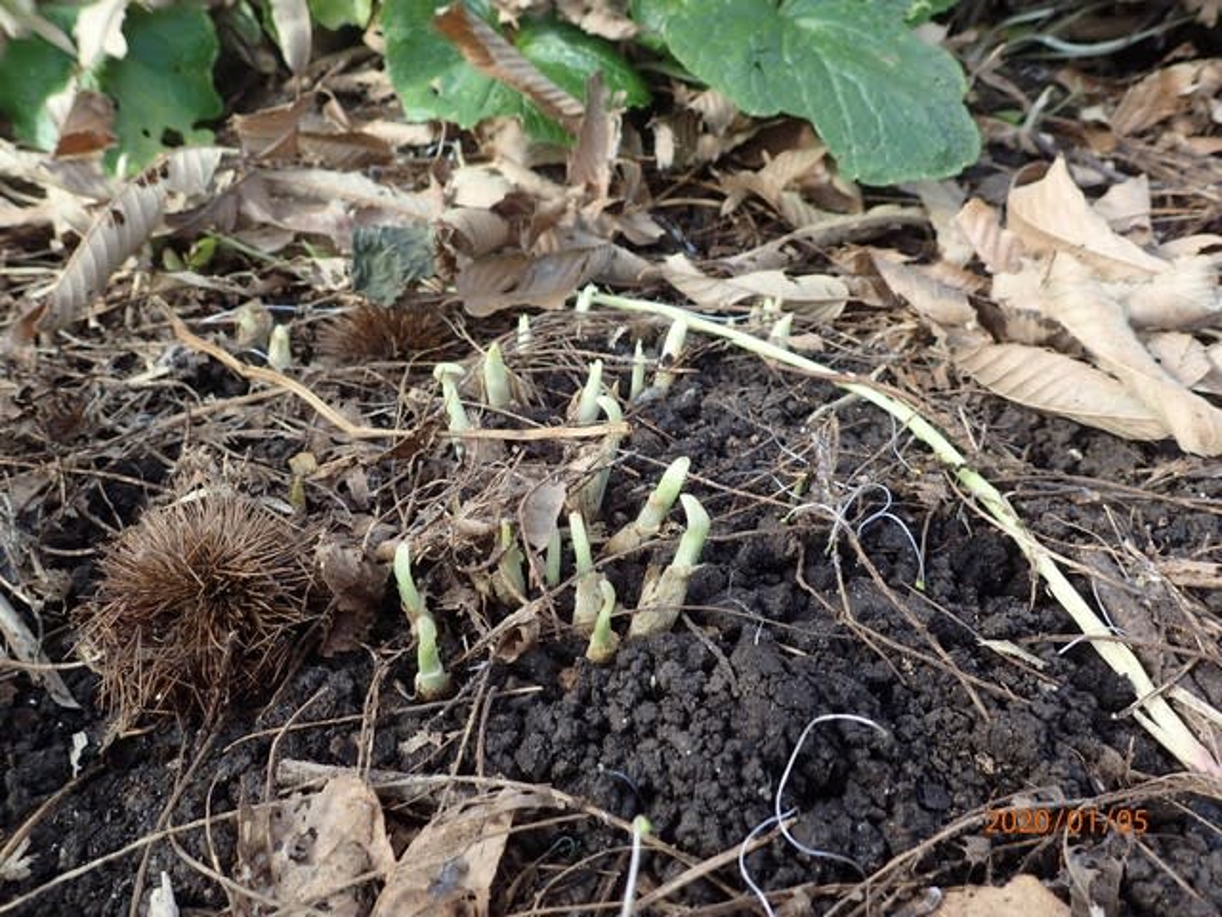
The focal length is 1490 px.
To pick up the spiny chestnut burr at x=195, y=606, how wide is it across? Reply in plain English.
Just about 0.07 m.
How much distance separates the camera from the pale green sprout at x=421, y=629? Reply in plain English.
Around 0.40 m.
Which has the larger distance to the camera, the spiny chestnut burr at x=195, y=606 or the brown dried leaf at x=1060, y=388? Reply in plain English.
The brown dried leaf lies farther out.
